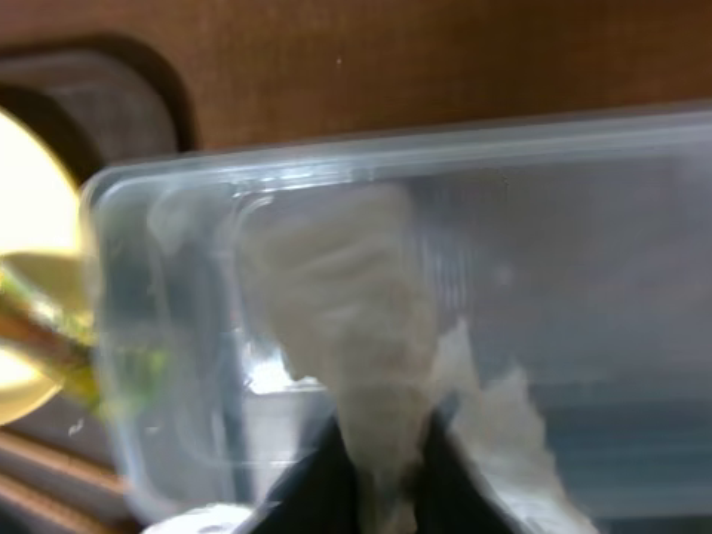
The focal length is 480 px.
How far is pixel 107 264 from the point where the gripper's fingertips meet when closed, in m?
0.121

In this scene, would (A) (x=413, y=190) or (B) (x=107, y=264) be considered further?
(A) (x=413, y=190)

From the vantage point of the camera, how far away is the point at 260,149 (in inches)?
10.10

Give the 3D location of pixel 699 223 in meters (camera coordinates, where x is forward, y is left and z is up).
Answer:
(0.235, -0.175, 0.022)

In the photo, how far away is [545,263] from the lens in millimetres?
245

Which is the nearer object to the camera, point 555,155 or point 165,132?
point 555,155

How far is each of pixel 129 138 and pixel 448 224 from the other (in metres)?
0.175

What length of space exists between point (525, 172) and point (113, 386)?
0.673 ft

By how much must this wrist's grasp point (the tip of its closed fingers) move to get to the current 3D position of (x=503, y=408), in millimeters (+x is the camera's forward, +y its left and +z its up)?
(162, -75, -42)

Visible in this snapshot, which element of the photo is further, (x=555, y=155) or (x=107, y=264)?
(x=555, y=155)

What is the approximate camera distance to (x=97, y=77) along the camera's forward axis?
0.258 m

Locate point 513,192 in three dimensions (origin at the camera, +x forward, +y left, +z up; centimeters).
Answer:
(24.1, -8.1, 3.8)

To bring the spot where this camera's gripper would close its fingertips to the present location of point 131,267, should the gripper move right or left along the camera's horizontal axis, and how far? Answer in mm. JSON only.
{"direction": "left", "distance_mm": 85}

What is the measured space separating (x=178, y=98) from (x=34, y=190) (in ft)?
0.305

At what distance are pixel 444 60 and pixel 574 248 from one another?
0.117 meters

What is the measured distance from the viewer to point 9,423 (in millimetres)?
296

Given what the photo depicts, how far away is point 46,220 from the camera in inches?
10.57

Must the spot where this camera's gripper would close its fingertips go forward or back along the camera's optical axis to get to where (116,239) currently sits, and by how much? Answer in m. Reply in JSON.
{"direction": "forward", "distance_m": 0.074}

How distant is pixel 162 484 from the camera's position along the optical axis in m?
0.185

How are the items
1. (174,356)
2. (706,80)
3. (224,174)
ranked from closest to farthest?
(224,174), (174,356), (706,80)

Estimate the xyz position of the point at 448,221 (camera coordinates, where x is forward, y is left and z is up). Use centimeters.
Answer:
(24.6, -4.8, 2.3)

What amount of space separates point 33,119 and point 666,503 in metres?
0.407

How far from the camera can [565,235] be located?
242 millimetres

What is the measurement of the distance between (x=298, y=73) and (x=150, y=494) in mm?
201

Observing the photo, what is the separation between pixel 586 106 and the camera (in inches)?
9.25

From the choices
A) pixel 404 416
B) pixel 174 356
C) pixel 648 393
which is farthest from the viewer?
pixel 648 393

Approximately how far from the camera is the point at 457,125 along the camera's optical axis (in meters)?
0.244
